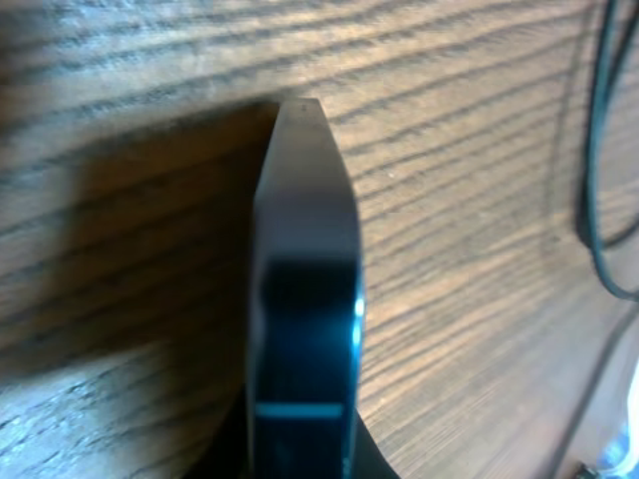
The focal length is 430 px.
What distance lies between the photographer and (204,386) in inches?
4.26

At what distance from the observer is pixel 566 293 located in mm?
257

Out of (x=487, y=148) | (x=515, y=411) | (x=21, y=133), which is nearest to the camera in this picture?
(x=21, y=133)

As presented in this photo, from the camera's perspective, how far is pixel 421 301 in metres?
0.158

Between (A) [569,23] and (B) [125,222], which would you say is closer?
(B) [125,222]

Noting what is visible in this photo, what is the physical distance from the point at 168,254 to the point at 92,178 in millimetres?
22

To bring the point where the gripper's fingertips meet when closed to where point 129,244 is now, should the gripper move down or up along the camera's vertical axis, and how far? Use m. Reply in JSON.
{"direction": "up", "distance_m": 0.033}

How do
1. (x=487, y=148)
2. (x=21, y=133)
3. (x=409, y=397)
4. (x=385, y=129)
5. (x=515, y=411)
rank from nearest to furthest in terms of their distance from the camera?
(x=21, y=133) → (x=385, y=129) → (x=487, y=148) → (x=409, y=397) → (x=515, y=411)

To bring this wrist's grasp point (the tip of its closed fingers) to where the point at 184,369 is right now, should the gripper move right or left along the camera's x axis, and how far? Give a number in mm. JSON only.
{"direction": "left", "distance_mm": 27}

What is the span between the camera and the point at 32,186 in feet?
0.229

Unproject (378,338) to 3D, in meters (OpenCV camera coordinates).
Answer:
(0.020, 0.034, 0.150)

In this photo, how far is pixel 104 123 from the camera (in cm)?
7.3

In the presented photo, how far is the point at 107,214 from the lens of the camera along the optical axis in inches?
3.10

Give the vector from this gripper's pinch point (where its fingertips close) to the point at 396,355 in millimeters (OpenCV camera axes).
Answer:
(34, 9, 66)

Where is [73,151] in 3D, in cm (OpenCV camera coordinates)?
(-4.2, -1.5, 7.2)

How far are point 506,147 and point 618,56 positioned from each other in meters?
0.079

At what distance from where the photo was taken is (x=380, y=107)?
113 millimetres

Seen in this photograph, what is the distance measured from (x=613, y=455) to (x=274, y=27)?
0.765 metres

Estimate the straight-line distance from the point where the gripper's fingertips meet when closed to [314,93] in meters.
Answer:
0.067

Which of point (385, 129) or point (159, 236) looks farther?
point (385, 129)

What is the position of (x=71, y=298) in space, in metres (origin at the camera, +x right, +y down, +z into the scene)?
(-0.047, 0.011, 0.080)

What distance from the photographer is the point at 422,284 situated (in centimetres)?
15.5

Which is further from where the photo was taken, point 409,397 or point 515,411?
point 515,411

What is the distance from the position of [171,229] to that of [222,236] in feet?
0.041

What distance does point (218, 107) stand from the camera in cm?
8.5

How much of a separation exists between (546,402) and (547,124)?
0.757 feet
